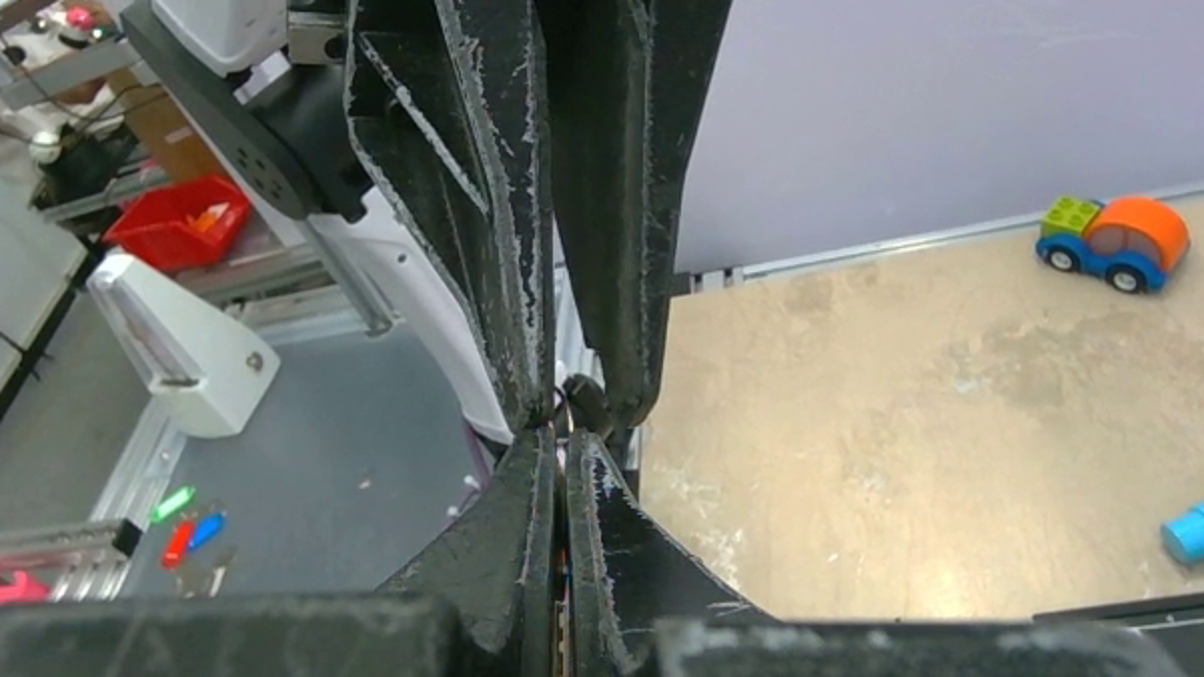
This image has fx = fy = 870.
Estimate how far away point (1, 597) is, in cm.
85.2
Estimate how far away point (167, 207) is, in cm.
129.2
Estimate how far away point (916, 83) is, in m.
0.72
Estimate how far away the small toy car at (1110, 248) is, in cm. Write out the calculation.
True size ≈ 6.2 cm
Edges: (1101, 278), (1127, 198)
Size in pixels = √((1127 - 1101)² + (278 - 198)²) = 84 px
Distance from the camera = focal length × true size / size in pixels = 870 × 6.2 / 84 = 64.2 cm
